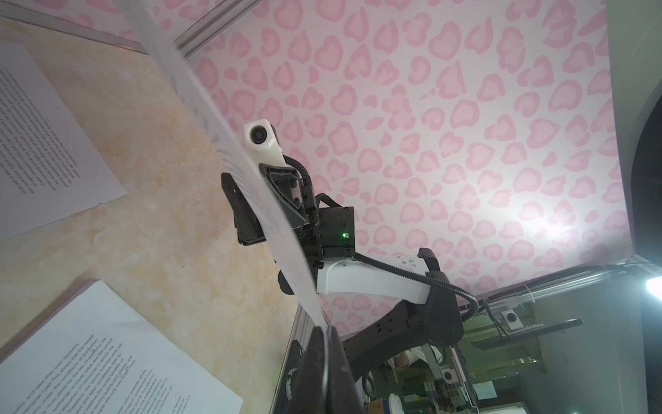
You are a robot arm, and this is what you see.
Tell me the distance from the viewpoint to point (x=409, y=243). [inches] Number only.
29.3

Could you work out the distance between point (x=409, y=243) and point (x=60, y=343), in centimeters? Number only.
74.5

